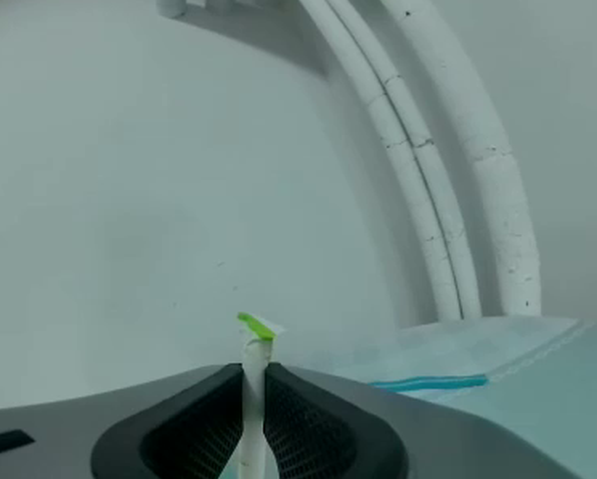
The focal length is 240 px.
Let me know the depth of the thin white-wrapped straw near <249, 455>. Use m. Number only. 0.10
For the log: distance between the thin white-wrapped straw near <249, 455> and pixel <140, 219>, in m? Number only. 0.64
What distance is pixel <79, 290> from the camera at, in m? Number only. 0.47
